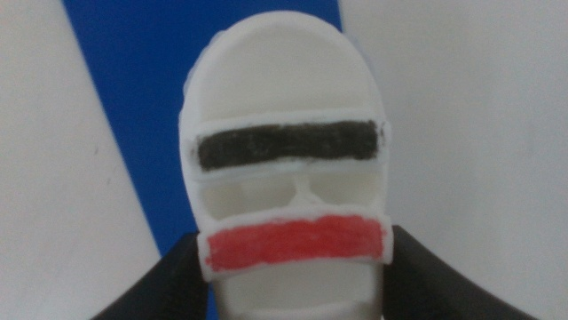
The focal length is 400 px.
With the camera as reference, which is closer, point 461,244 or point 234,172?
point 234,172

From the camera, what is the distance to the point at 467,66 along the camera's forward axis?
0.166 m

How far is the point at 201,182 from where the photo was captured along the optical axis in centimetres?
9.6

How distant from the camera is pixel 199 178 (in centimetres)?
9.5

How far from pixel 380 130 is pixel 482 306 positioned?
3.84 inches

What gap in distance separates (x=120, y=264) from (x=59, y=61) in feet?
0.281

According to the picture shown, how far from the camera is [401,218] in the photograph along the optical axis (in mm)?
187

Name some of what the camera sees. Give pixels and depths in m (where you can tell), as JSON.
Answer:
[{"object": "shoe", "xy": [288, 98], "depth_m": 0.095}, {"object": "mat", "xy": [133, 89]}, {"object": "white table", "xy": [461, 106], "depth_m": 0.172}]

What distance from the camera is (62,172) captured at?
0.155m

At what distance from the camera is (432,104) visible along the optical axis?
17.0cm

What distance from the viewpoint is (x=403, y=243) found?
10.4cm

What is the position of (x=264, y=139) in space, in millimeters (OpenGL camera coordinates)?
(-5, 5, -92)

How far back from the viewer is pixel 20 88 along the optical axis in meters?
0.142

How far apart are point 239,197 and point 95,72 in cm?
8.6

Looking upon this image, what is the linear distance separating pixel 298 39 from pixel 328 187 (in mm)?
37

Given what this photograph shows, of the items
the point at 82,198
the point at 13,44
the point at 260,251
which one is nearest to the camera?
the point at 260,251

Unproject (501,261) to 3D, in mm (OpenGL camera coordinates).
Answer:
(109, -51, -206)
